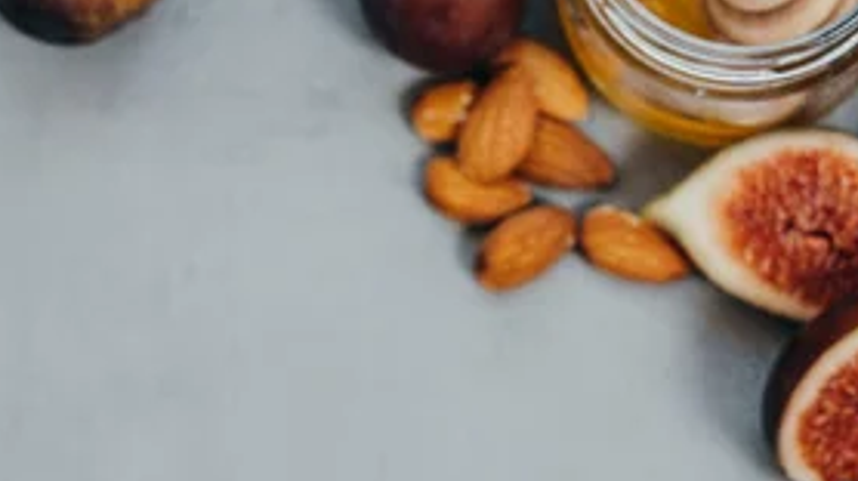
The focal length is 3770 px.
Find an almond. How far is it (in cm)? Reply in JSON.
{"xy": [498, 127], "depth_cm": 81.5}
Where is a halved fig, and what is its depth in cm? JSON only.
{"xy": [794, 220], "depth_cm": 80.7}
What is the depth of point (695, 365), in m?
0.821
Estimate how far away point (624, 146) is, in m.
0.830
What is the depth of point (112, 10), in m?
0.807
